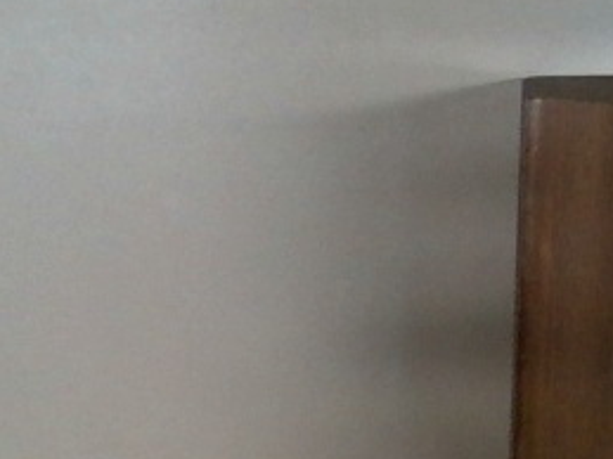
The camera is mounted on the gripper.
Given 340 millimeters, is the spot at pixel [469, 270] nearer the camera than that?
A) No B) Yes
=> A)
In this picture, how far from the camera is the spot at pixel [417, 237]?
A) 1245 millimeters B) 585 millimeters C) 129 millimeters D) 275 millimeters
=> B)
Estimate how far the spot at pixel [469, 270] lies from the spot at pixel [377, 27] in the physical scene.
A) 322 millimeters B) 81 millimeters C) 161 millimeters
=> C)
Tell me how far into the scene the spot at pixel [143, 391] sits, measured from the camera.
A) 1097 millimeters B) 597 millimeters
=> B)
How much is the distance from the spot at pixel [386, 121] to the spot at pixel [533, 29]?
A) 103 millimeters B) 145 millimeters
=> A)
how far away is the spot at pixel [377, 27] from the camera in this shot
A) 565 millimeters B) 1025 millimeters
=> A)
